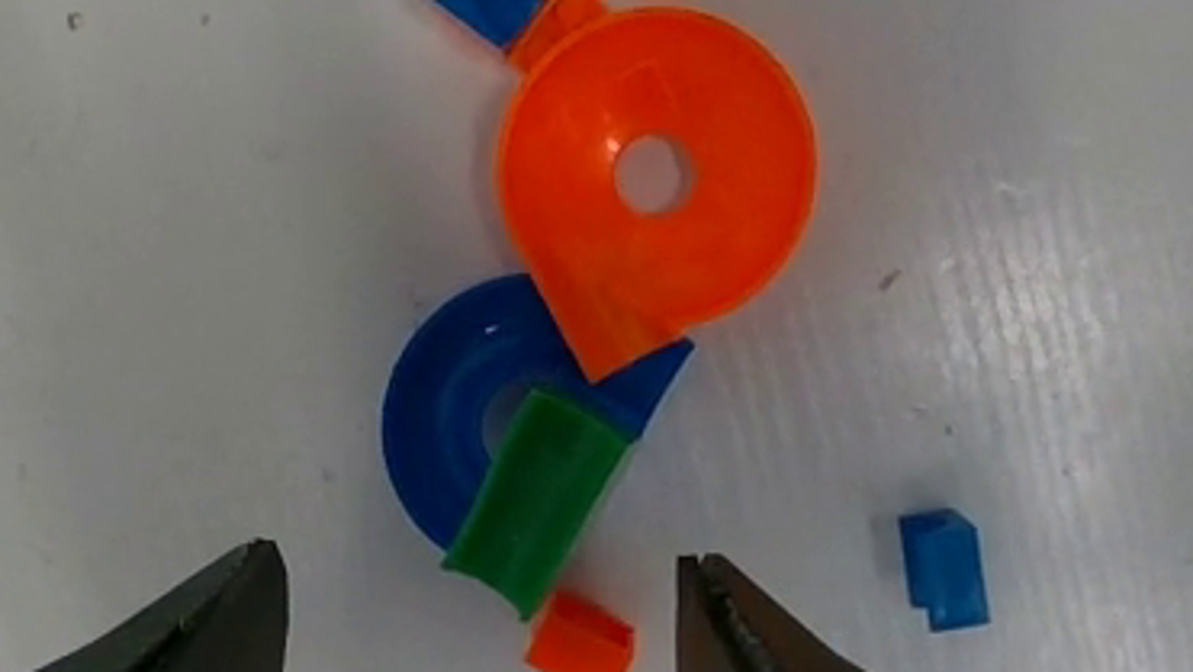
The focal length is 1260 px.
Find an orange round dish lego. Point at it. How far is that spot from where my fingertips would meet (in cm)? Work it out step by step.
Where the fingertips would meet: pixel (476, 581), depth ≈ 14.9 cm
Orange round dish lego: pixel (628, 278), depth ≈ 19.1 cm
Forward = object depth − fingertip depth = 19.1 − 14.9 = 4.2 cm
Right of the fingertips ≈ 2.1 cm
Down from the fingertips ≈ -4.1 cm
Straight-line distance = √(forward² + right² + down²) = √(4.2² + 2.1² + (-4.1)²) = 6.2 cm
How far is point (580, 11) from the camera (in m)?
0.193
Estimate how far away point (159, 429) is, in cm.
21.7
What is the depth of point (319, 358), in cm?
21.3
